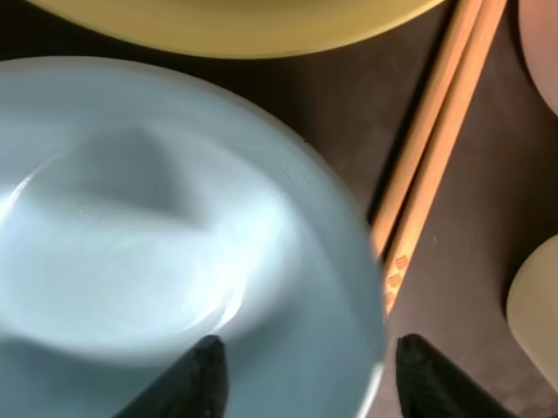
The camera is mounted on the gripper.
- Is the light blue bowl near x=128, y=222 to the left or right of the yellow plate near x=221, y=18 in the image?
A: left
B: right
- A: left
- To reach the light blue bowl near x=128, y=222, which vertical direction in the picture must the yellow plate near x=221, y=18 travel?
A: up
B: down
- B: down
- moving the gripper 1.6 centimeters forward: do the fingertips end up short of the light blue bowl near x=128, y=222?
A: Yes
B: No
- A: Yes
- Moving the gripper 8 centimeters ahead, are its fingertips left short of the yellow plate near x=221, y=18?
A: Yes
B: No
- B: No
